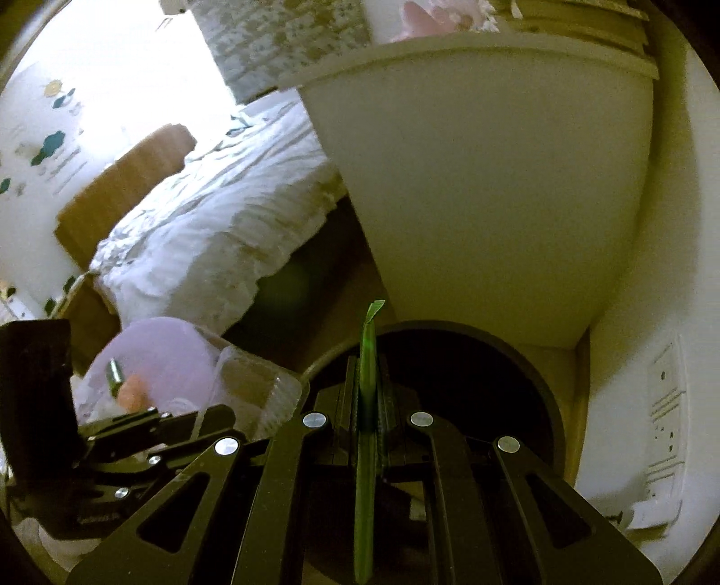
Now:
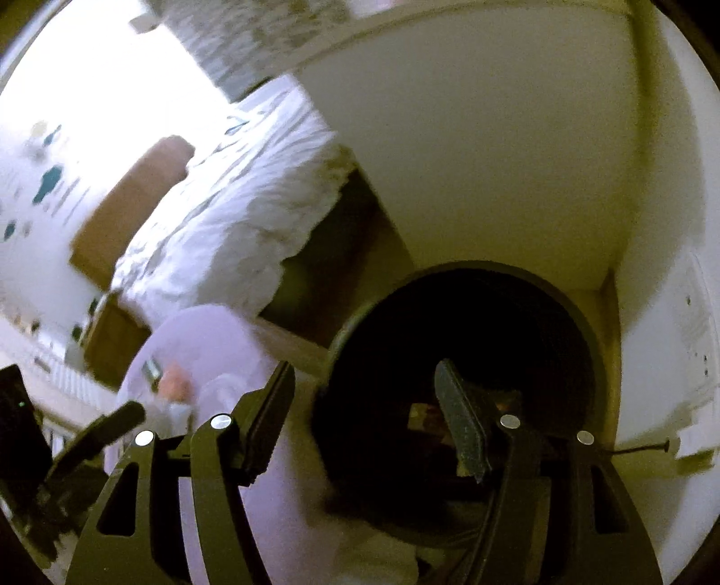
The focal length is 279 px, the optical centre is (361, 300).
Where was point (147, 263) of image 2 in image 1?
[128, 252]
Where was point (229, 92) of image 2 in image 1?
[238, 93]
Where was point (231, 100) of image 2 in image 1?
[238, 101]
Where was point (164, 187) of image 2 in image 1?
[159, 176]
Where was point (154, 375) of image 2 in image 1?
[115, 379]
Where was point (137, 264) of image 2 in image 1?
[118, 250]
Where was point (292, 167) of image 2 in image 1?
[284, 184]
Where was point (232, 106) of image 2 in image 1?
[238, 107]
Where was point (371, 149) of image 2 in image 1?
[363, 182]
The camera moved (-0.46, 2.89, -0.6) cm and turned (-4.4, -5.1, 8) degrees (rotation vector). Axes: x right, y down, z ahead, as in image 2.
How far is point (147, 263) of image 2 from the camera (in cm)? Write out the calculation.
In image 1: (128, 252)
Lens distortion: too large to triangulate
Depth ≈ 126.5 cm
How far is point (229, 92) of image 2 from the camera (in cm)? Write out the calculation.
In image 1: (238, 93)
Lens distortion: too large to triangulate
Depth ≈ 149.8 cm
